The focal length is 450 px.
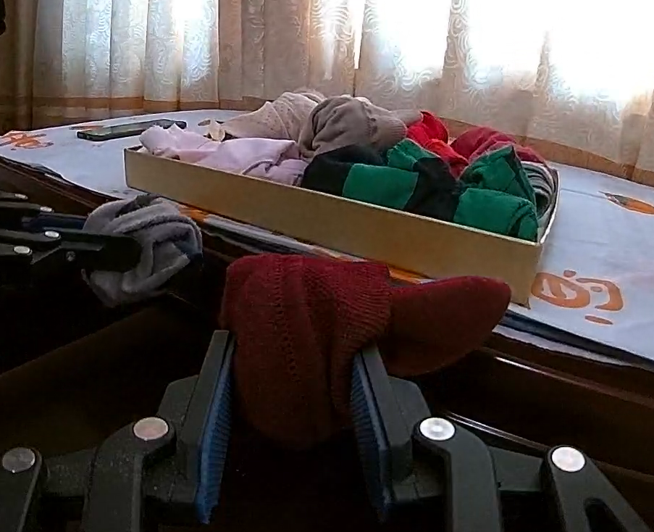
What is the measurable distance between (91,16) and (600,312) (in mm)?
1319

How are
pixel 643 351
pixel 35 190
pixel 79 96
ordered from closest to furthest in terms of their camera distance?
pixel 643 351
pixel 35 190
pixel 79 96

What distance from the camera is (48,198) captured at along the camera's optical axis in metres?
0.340

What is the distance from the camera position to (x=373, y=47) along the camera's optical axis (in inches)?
27.72

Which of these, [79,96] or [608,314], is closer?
[608,314]

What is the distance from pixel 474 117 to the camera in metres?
0.676

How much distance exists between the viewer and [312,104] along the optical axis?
40.9cm

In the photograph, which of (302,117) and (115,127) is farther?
(115,127)

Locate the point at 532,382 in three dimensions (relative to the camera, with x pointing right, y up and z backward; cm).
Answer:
(8.5, -4.9, -16.6)

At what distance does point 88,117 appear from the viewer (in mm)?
1122

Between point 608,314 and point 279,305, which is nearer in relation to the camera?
point 279,305

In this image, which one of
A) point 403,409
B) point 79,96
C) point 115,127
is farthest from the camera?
point 79,96

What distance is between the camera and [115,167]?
1.252 ft

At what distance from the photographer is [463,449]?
75 mm

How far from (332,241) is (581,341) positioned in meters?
0.137

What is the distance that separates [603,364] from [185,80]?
1.011 m

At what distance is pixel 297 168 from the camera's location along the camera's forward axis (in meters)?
0.286

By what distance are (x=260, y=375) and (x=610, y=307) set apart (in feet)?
0.611

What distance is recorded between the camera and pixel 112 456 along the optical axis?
68mm

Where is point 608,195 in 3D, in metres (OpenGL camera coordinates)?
(0.328, 0.074, -0.439)

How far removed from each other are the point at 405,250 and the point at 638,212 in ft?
1.116

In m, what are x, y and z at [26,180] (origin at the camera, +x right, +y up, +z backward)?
(-0.294, 0.079, -0.361)

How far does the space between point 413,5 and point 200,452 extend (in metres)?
0.745
